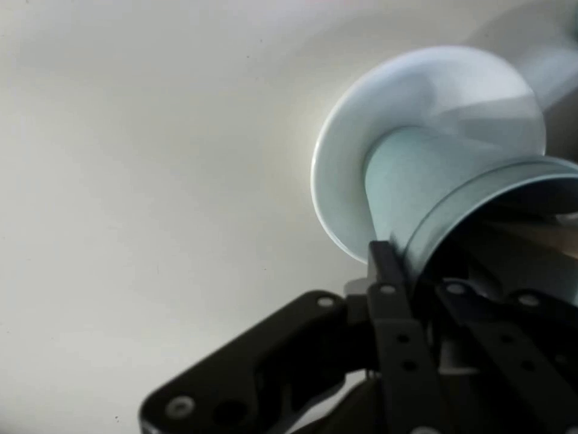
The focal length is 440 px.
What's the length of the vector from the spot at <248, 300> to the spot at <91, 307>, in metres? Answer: ~0.11m
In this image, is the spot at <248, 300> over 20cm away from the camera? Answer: yep
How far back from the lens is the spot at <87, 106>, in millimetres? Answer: ~246mm
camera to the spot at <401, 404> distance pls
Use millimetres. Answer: ~75mm
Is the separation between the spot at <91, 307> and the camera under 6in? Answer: nope
